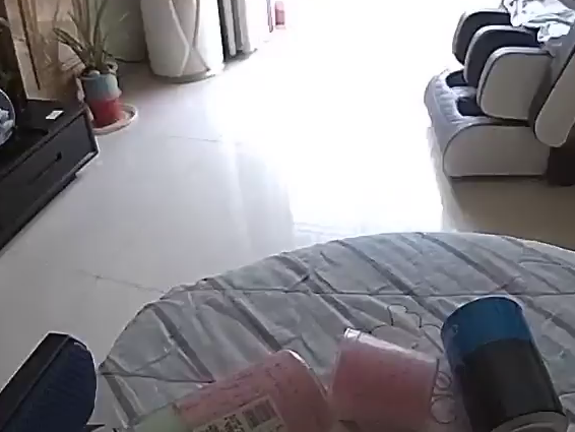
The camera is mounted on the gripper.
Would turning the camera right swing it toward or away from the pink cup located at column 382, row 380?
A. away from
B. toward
B
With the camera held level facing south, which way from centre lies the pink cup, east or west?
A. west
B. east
A
